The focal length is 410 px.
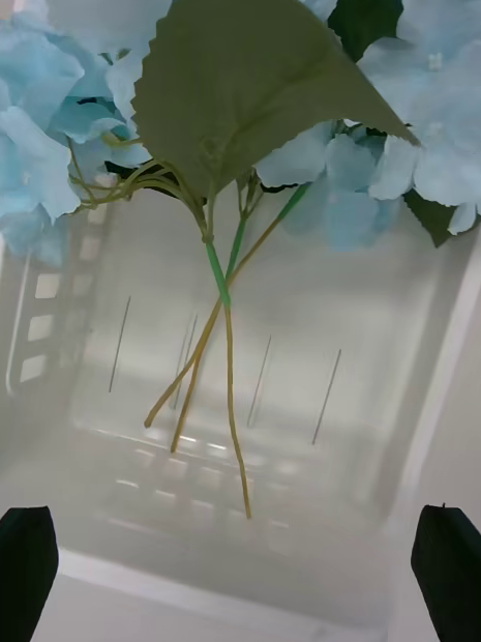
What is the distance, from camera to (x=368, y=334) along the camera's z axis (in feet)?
0.96

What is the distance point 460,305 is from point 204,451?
0.679 feet

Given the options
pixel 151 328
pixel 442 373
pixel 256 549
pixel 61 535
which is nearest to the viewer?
pixel 61 535

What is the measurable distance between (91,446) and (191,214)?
0.602 ft

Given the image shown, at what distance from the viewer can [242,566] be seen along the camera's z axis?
8.72 inches

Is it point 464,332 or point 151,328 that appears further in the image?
point 151,328

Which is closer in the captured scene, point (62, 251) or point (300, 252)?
point (62, 251)

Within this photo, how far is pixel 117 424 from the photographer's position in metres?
0.31

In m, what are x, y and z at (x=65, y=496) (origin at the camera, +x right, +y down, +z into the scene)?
(-0.104, 0.105, 0.240)

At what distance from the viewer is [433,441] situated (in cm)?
30.5

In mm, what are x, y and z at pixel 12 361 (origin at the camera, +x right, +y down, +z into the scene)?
(-127, 23, 224)

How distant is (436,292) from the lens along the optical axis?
0.29 meters

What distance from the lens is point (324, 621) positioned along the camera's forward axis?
19.9 centimetres

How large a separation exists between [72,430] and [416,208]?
0.29m

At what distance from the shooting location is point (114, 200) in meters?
0.27

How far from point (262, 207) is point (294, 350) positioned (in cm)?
10.5

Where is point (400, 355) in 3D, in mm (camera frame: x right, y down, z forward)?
(116, 25, 295)

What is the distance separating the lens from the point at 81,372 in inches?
12.04

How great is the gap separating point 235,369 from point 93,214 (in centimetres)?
14.6

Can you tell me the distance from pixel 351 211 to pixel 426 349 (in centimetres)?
13.2

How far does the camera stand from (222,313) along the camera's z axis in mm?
297

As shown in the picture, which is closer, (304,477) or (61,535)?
(61,535)

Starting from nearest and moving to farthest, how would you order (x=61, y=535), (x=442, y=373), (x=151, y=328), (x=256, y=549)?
(x=61, y=535), (x=256, y=549), (x=442, y=373), (x=151, y=328)
